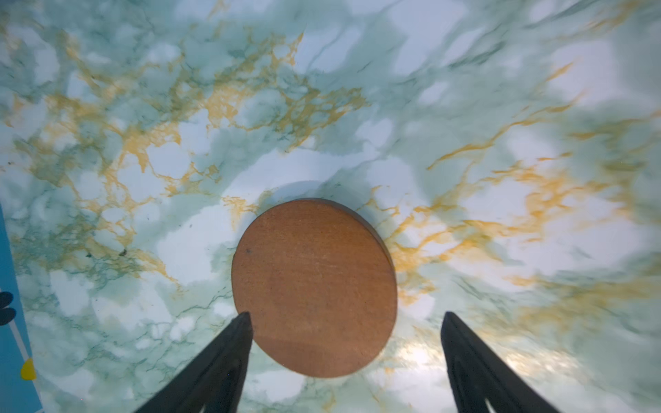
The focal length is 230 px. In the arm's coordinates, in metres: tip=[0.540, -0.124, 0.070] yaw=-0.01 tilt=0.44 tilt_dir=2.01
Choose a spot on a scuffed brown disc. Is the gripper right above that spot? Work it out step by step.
Scuffed brown disc: pixel (315, 286)
Spot straight below the gripper: (357, 278)
Error right in the picture ≈ -0.026 m
Error up in the picture ≈ -0.007 m
Picture right, in the arm's axes = (cos(yaw), sin(yaw)) = (cos(-0.01), sin(-0.01)) = (1.000, -0.010)
Picture up, in the arm's axes = (-sin(yaw), cos(yaw)) = (0.010, 1.000)
Move = error right · picture right + error up · picture up = -0.026 · (1.000, -0.010) + (-0.007) · (0.010, 1.000) = (-0.026, -0.007) m
Goal = tip + move = (0.540, -0.124) + (-0.026, -0.007) = (0.514, -0.131) m
Distance to move = √((-0.026)² + (-0.007)²) = 0.027 m
Lined up (within 0.02 m)? 0.027 ≥ 0.02, so no
